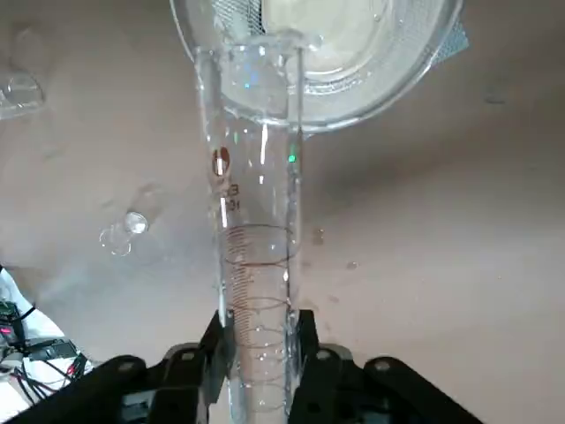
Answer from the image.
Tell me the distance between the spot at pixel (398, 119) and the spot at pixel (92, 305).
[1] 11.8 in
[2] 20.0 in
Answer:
2
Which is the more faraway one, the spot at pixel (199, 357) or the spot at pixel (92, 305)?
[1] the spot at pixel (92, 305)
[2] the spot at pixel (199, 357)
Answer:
1
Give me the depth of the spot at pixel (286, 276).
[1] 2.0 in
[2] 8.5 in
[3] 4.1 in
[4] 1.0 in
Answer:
3
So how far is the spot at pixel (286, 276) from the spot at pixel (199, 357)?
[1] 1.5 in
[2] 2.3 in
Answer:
1
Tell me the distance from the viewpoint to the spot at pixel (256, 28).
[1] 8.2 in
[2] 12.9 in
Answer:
1
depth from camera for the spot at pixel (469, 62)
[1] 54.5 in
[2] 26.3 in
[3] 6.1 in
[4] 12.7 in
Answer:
4
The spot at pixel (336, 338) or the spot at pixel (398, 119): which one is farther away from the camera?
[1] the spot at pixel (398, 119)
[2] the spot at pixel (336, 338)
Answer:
2
